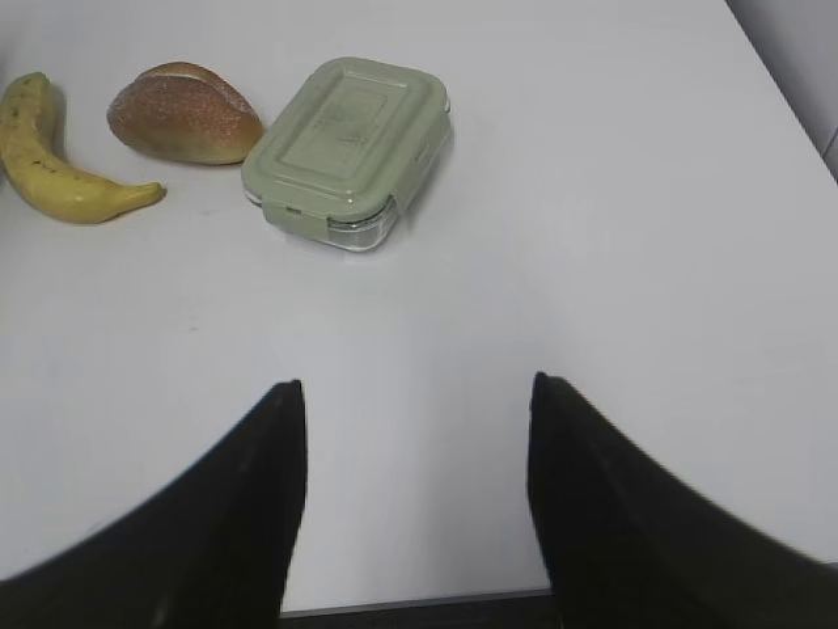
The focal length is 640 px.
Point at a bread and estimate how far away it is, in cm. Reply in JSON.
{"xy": [178, 112], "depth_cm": 44.8}
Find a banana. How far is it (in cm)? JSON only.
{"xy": [62, 190], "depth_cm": 44.5}
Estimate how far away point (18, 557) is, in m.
0.34
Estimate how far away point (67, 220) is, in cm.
45.9
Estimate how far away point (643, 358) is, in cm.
37.5
